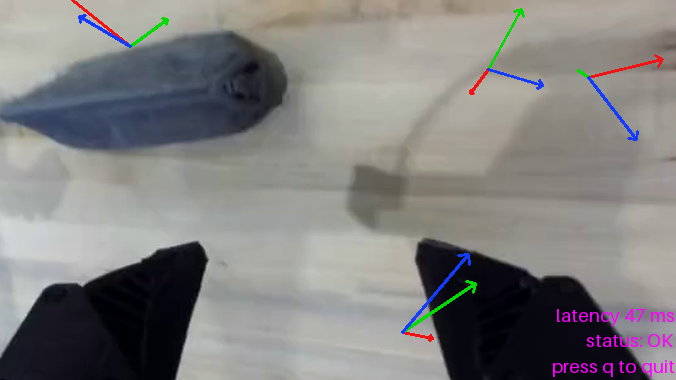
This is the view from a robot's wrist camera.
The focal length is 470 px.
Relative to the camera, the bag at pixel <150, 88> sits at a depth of 0.351 meters.
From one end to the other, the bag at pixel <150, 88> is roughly 0.238 meters.
